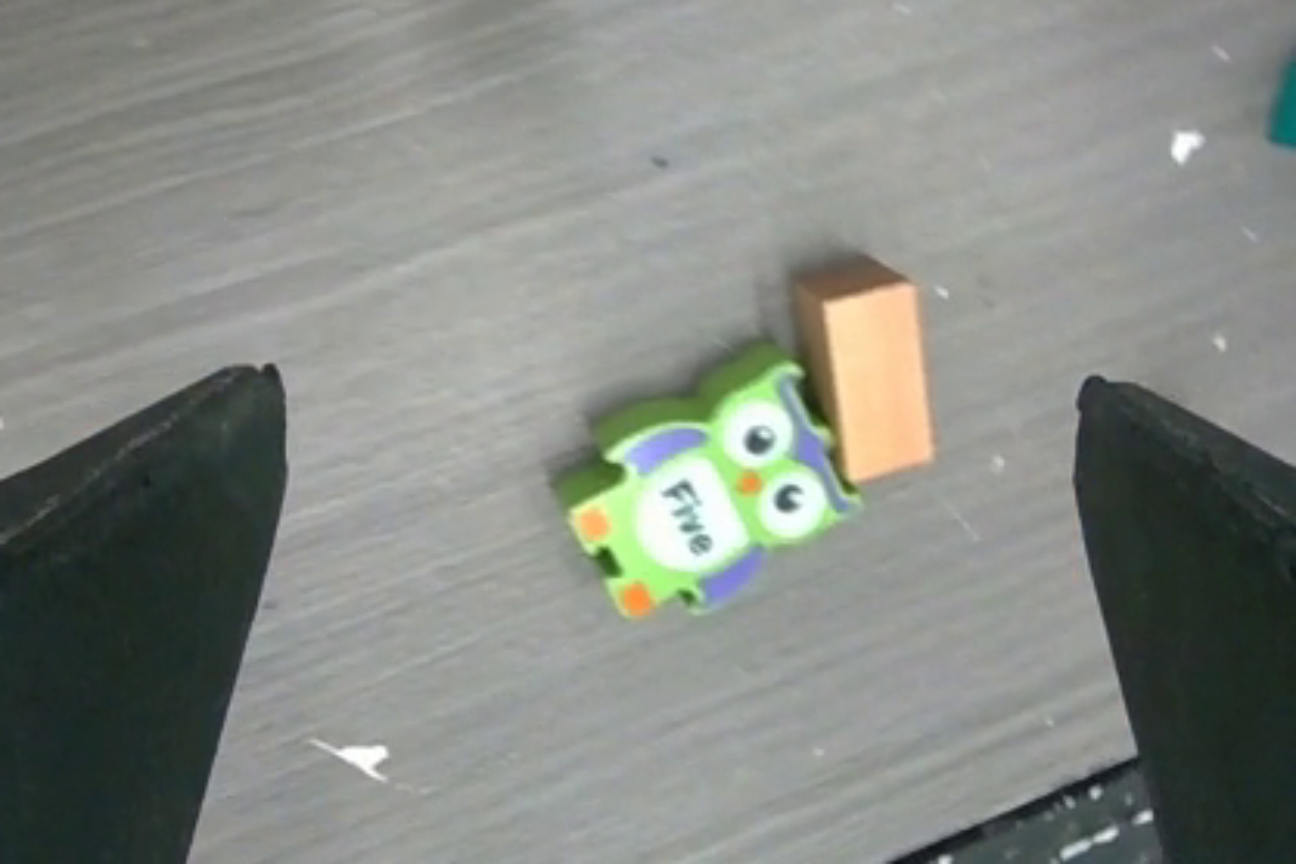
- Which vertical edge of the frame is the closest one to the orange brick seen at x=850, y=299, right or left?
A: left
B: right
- B
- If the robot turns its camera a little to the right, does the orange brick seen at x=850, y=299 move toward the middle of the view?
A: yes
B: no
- A
